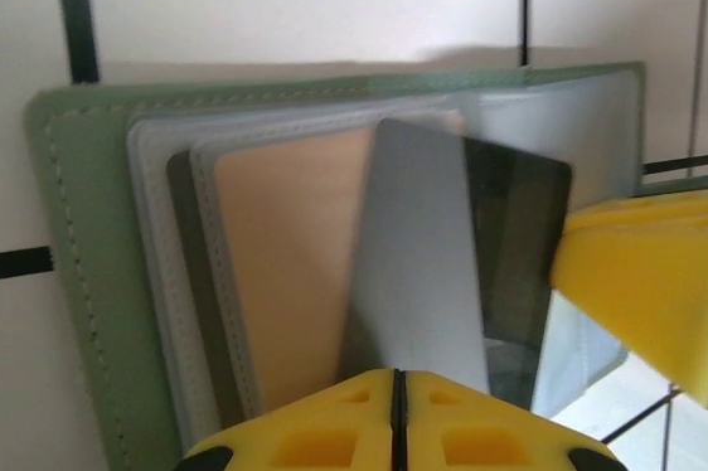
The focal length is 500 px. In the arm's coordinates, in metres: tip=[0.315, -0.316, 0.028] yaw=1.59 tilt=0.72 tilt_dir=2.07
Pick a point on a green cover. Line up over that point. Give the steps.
Green cover: pixel (74, 124)
Spot straight below the gripper: (362, 368)
Gap right in the image ≈ -0.046 m
Gap up in the image ≈ 0.050 m
Image right, in the arm's axes = (cos(yaw), sin(yaw)) = (cos(1.59), sin(1.59)) = (-0.019, 1.000)
Image up, in the arm's axes = (-sin(yaw), cos(yaw)) = (-1.000, -0.019)
Move = gap right · image right + gap up · image up = -0.046 · (-0.019, 1.000) + 0.050 · (-1.000, -0.019) = (-0.049, -0.047) m
Target = tip + move = (0.315, -0.316) + (-0.049, -0.047) = (0.266, -0.363) m
Distance to move = √((-0.049)² + (-0.047)²) = 0.068 m
Lined up already (within 0.02 m)? 0.068 ≥ 0.02, so no
